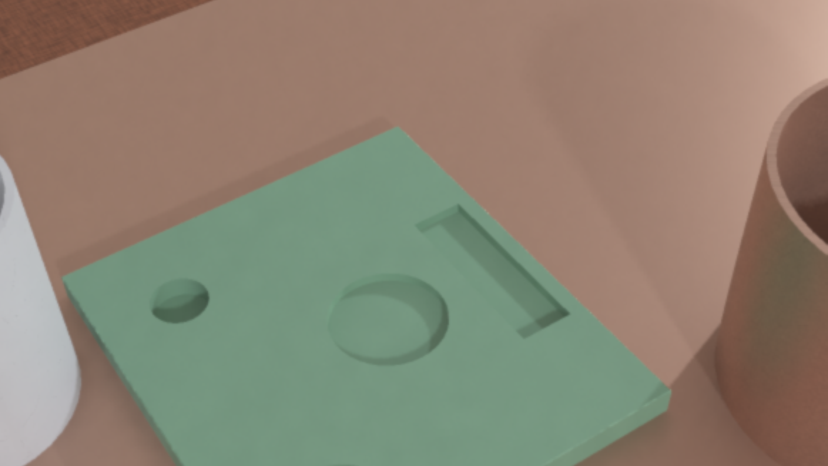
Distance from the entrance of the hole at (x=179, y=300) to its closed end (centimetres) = 0.9
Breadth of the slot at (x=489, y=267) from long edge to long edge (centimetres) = 2.2
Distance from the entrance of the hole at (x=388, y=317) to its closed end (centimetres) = 0.4
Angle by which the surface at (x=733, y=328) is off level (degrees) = 89
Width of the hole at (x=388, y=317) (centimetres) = 4.6
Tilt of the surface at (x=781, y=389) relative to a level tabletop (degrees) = 89
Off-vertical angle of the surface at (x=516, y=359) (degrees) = 90
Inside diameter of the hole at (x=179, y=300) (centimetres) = 2.3
